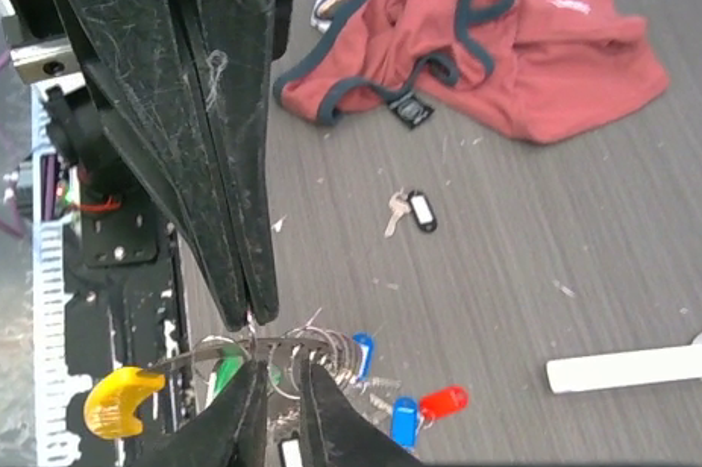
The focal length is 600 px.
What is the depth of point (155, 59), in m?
0.119
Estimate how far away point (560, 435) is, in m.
0.537
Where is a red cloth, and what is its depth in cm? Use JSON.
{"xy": [576, 67], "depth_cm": 67.3}
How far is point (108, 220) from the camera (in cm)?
57.5
